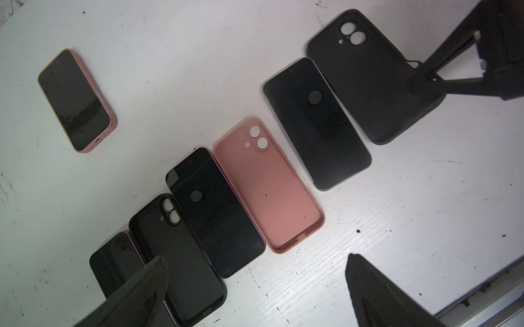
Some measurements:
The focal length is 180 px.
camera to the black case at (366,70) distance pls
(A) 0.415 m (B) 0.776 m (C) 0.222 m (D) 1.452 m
(C) 0.222 m
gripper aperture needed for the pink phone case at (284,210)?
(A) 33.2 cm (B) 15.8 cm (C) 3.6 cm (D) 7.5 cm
(D) 7.5 cm
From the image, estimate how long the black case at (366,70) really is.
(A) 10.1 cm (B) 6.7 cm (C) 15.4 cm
(C) 15.4 cm
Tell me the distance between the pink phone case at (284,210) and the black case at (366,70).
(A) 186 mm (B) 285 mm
(A) 186 mm
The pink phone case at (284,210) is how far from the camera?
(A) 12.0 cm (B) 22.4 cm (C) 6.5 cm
(B) 22.4 cm
